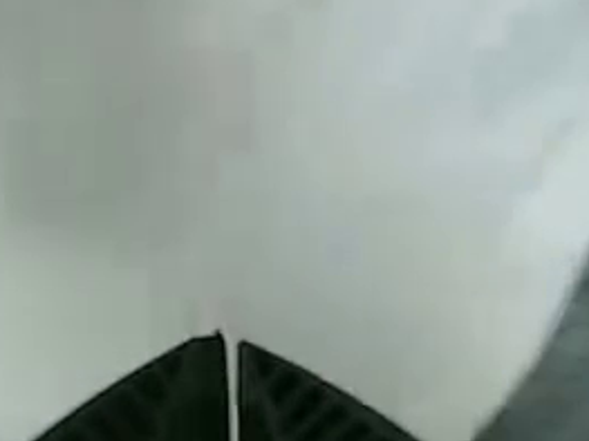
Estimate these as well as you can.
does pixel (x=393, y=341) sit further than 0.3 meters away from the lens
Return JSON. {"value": false}
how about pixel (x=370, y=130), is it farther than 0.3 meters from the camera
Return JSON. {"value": false}
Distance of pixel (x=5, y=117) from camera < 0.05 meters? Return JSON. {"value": false}
